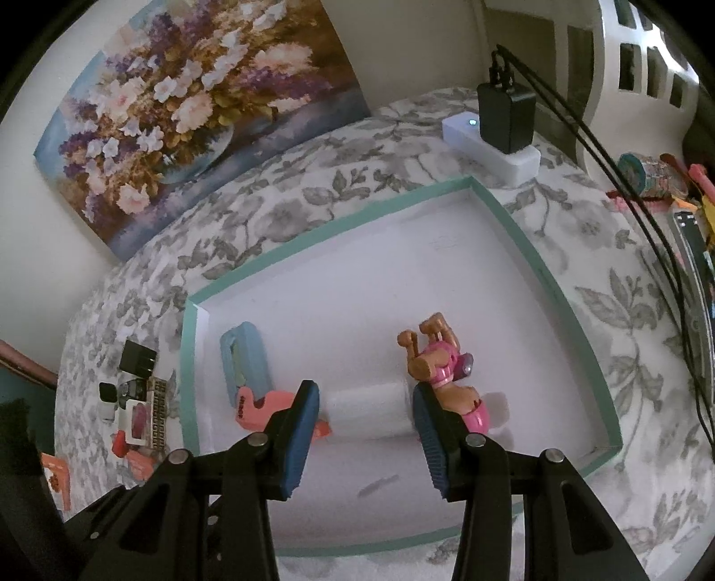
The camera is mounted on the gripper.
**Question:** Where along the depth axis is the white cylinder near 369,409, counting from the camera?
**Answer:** It's 11.8 centimetres away.

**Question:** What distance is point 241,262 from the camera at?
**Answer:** 26.8 centimetres, roughly.

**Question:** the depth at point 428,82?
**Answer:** 34.5 centimetres, roughly.

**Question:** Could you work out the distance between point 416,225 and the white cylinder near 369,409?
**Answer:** I'd say 16.2 centimetres.

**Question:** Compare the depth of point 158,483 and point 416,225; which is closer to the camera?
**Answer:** It's point 158,483.

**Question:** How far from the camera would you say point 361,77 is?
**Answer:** Close to 32.5 centimetres.

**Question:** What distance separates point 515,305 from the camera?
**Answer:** 16.9 centimetres from the camera.

